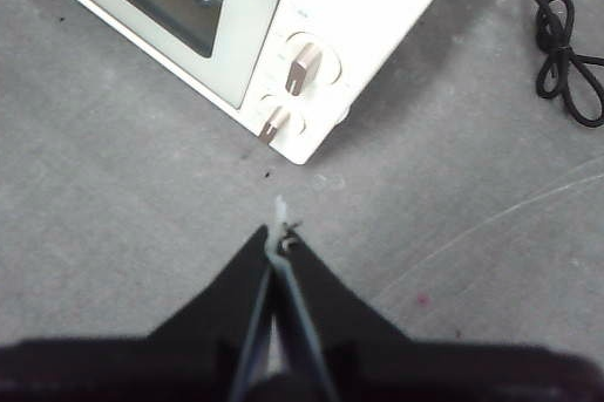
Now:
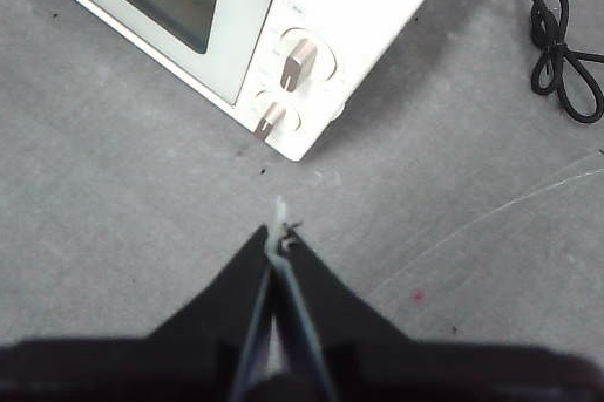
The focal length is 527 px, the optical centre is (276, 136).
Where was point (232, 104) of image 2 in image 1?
[237, 108]
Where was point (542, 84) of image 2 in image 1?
[547, 88]
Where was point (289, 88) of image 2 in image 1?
[294, 92]
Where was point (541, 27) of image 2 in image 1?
[546, 31]
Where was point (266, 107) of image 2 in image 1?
[271, 110]
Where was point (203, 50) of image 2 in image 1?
[208, 54]
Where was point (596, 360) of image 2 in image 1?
[599, 363]
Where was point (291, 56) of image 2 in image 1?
[296, 60]
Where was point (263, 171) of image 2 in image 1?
[267, 175]
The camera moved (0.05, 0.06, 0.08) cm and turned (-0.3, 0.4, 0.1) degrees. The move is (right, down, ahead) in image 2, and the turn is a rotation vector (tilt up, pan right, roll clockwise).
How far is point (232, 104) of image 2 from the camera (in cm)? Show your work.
Same point in image 1: (237, 108)
Lens distortion: small
Without the rotation = (237, 108) rotated by (0.3, -0.4, -0.1) degrees = (233, 105)
Shift in x = 233 - 232 = 1 px, too small to triangulate
Depth by eye ≈ 40.9 cm
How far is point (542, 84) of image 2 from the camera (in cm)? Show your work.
Same point in image 1: (547, 88)
Lens distortion: small
Without the rotation = (547, 88) rotated by (0.3, -0.4, -0.1) degrees = (542, 85)
Shift in y = 85 - 84 = 1 px, too small to triangulate
Depth by eye ≈ 53.4 cm
